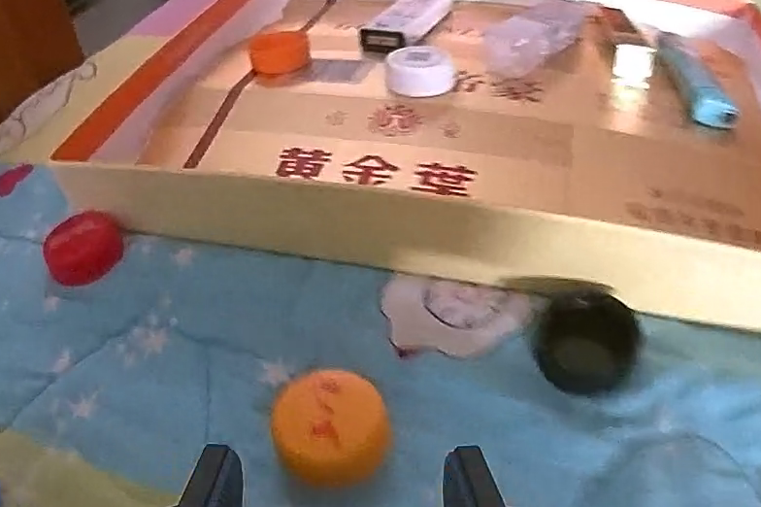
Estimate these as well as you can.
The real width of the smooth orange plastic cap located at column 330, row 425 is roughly 1.2 inches.
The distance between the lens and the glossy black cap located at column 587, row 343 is 6.0 inches.
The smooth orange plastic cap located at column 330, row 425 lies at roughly 5.7 inches from the camera.
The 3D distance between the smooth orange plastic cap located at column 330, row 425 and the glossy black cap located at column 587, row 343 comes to 2.8 inches.
